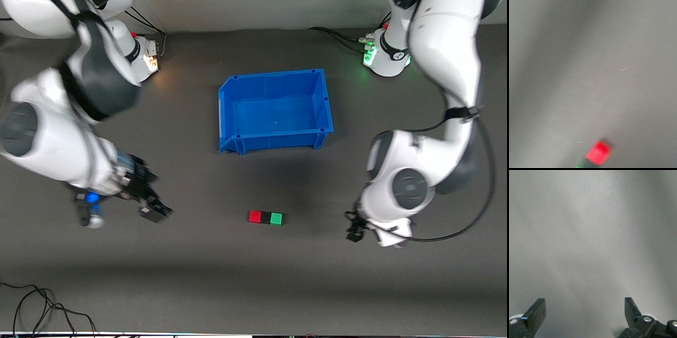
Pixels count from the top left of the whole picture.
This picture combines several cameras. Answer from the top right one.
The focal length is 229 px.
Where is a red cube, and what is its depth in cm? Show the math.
Pixel: (599, 151)
Opposite edges: (593, 162), (605, 144)
Apparent span = √((605 - 593)² + (162 - 144)²) = 22 px
True span ≈ 5.3 cm
Depth = focal length · true span / apparent span = 229 · 5.3 / 22 = 55.2 cm
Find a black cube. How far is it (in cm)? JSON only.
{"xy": [591, 164], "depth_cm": 56.2}
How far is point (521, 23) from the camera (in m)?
0.485
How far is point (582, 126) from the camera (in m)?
0.551
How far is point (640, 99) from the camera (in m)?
0.519
